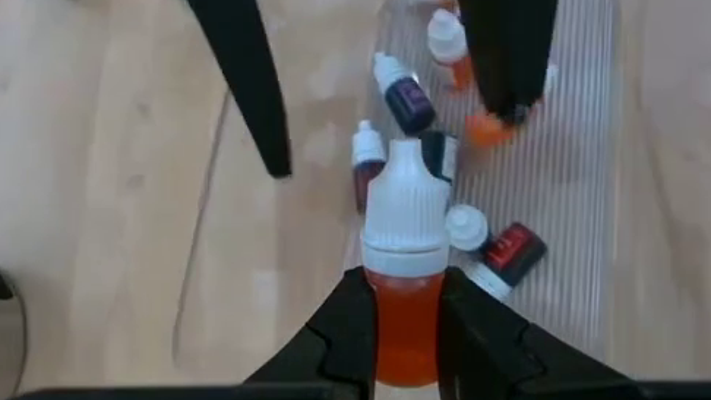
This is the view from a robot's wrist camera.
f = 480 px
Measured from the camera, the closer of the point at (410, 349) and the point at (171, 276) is the point at (410, 349).
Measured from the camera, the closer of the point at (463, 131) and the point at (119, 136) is the point at (463, 131).
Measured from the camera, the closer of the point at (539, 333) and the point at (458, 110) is the point at (539, 333).
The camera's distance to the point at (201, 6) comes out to 3 inches.
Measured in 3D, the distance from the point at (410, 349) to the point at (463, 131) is 6 inches.
